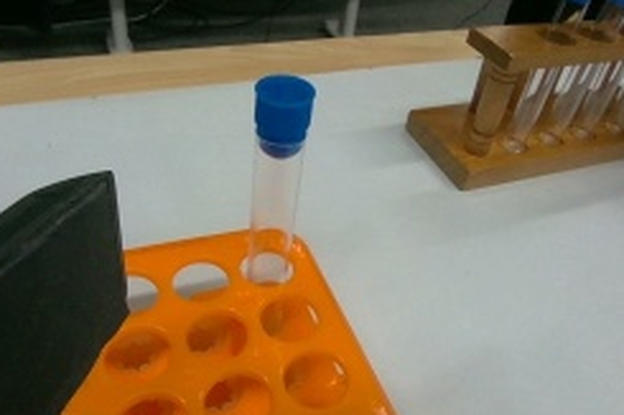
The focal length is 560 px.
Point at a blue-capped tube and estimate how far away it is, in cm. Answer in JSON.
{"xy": [283, 90], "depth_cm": 15.1}
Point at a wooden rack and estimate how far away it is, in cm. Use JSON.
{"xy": [454, 131], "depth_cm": 34.5}
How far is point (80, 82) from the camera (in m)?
0.394
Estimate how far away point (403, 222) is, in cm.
29.2
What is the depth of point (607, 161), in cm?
36.8
